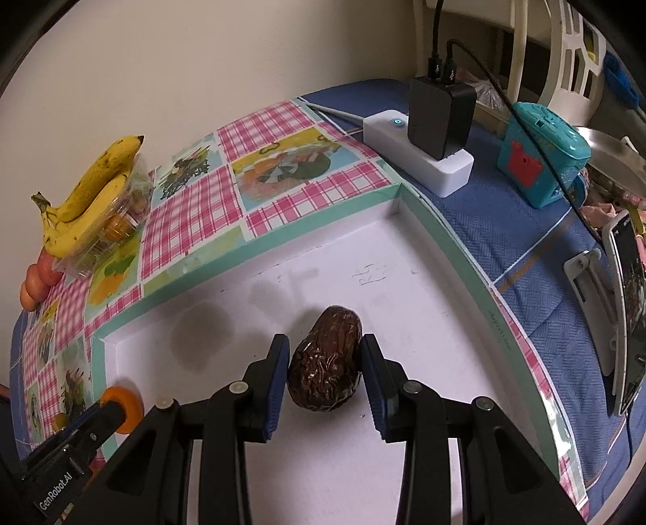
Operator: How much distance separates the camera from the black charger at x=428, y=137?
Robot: around 16.5 cm
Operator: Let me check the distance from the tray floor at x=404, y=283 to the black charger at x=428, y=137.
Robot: around 12.2 cm
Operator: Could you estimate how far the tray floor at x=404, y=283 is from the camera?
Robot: around 15.5 cm
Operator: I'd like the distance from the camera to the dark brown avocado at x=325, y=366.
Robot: around 10.6 cm
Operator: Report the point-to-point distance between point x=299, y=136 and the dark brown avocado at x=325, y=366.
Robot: around 26.6 cm
